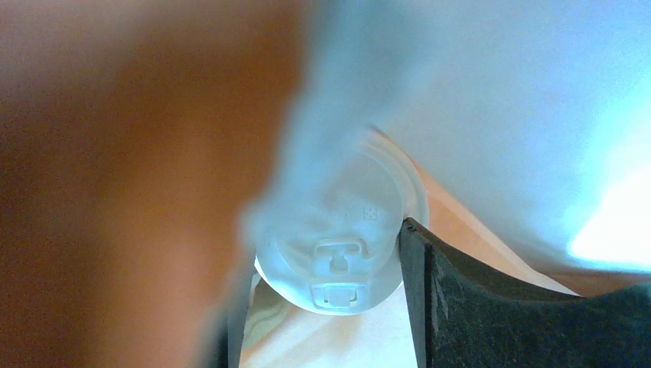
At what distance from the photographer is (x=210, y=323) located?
8.9 centimetres

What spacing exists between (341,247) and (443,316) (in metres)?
0.06

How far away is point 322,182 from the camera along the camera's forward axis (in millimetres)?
138

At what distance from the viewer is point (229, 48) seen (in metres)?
0.16

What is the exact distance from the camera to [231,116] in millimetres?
164

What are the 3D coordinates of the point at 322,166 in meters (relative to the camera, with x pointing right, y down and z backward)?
(-0.004, -0.009, -0.137)

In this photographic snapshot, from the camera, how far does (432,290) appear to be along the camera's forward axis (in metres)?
0.09

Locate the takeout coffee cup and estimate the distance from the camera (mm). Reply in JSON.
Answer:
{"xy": [338, 229], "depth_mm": 142}

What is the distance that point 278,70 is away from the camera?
0.16 metres

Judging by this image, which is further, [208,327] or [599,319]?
[208,327]

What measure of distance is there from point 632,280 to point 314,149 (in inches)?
8.77

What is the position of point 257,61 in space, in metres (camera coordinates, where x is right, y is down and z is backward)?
(-0.036, -0.061, -0.160)

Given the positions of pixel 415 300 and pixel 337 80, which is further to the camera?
pixel 337 80

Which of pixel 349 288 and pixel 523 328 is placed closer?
pixel 523 328

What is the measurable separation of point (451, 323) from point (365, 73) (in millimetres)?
127

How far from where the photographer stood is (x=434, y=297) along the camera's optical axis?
0.307 feet

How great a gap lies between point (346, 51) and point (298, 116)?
0.04 metres

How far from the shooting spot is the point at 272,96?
164 millimetres
